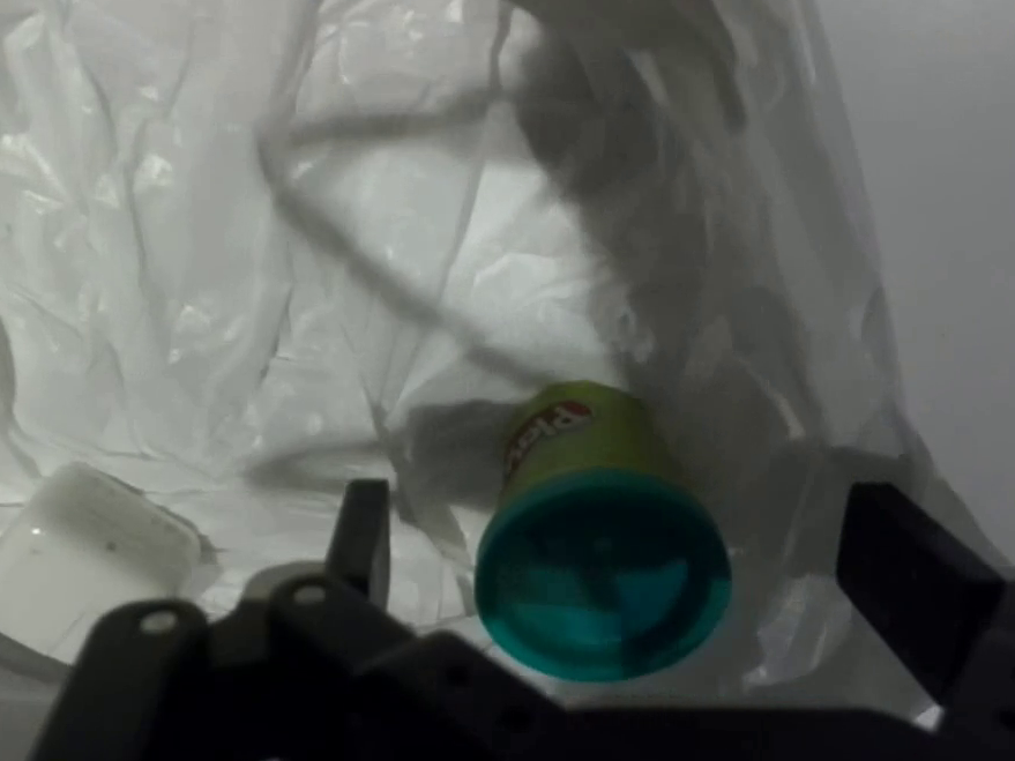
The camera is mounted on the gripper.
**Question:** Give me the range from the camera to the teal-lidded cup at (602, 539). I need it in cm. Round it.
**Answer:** Roughly 17 cm

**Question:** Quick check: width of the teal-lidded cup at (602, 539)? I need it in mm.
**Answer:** Roughly 49 mm

